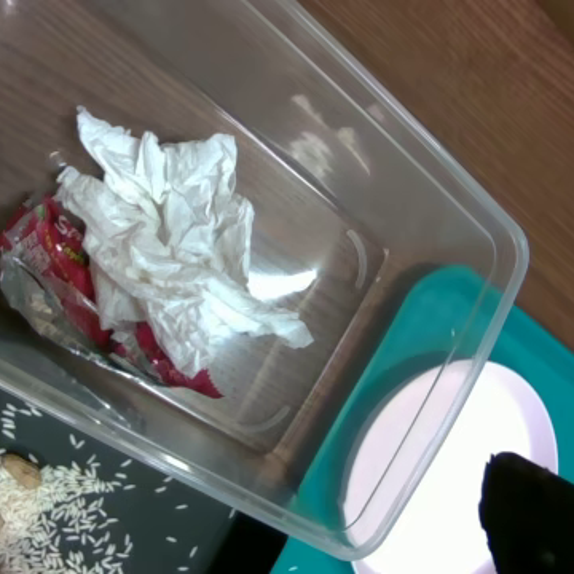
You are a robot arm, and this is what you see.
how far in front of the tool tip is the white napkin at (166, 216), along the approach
18.6 cm
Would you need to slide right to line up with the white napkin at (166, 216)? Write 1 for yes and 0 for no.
0
